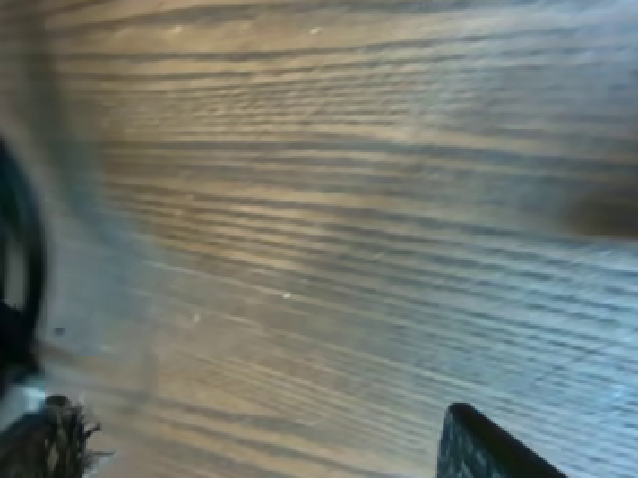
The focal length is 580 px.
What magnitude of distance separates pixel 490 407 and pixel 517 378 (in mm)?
12

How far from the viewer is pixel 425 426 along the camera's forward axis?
156 mm

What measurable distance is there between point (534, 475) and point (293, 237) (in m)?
0.09

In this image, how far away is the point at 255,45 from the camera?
0.442 feet

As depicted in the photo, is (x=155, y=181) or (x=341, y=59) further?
(x=155, y=181)

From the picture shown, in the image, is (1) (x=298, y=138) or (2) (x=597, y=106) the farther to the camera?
(1) (x=298, y=138)

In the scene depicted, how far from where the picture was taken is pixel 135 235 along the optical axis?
7.50 inches

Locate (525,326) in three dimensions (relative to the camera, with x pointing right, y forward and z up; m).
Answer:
(0.044, 0.128, -0.019)

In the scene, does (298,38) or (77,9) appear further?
(77,9)

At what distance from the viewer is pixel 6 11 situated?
0.591ft

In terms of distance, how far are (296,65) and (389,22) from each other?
25 mm

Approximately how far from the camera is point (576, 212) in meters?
0.11

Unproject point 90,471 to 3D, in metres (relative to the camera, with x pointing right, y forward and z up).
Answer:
(-0.119, 0.295, -0.121)

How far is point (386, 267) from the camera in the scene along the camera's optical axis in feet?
0.46

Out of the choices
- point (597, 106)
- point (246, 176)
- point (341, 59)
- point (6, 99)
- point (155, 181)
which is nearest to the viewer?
point (597, 106)

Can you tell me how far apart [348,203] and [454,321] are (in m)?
0.04

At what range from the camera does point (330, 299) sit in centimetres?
15.5

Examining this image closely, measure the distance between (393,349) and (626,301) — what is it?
0.182ft

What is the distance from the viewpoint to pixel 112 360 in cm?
23.4

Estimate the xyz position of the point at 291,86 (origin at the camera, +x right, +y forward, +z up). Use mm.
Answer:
(-7, 134, 36)

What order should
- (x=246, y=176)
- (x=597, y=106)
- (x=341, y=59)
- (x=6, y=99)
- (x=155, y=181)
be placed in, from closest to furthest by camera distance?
1. (x=597, y=106)
2. (x=341, y=59)
3. (x=246, y=176)
4. (x=155, y=181)
5. (x=6, y=99)

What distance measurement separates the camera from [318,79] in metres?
0.13
